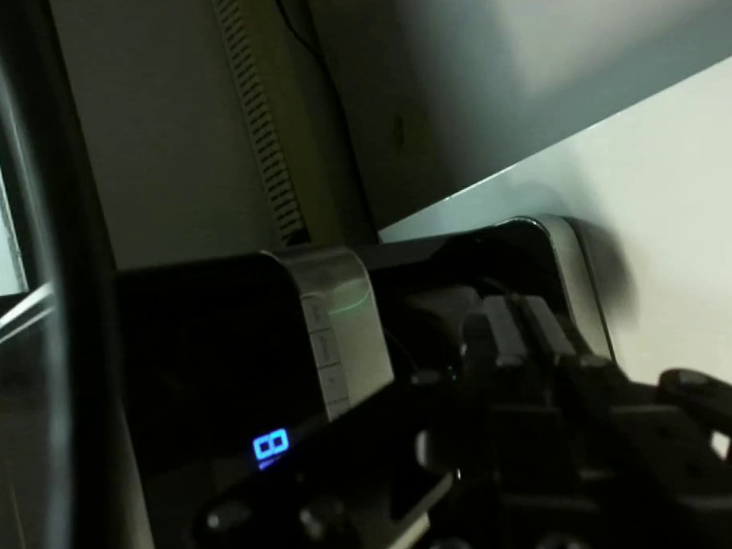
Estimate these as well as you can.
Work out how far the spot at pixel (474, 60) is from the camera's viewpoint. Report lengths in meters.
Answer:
0.609 meters
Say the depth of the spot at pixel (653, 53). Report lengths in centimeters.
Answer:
46.4 centimeters
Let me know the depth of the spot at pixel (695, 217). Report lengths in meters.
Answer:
0.362 meters
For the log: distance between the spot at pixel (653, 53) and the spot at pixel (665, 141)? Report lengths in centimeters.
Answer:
13.9 centimeters
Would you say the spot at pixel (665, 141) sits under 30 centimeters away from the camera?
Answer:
no
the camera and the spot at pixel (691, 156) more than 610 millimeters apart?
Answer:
no
